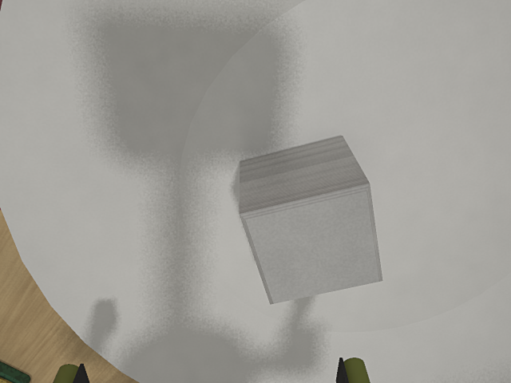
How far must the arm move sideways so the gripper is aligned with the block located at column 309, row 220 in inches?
Right: 1.1 in.
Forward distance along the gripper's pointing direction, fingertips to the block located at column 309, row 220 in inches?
Around 0.6 in.
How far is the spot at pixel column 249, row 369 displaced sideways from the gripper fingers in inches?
Right: 0.4 in.
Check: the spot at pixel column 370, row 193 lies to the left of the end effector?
No.
